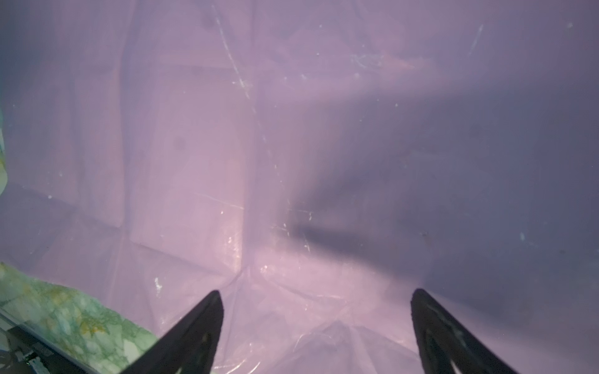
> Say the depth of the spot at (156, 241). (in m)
Maybe 0.171 meters.
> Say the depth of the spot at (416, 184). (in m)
Maybe 0.102 meters.
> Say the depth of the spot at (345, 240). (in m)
Maybe 0.118 meters.
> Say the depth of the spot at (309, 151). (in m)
Maybe 0.117 meters.
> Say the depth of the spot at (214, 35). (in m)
Maybe 0.127 meters.
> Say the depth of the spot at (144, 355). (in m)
Maybe 0.061 meters.
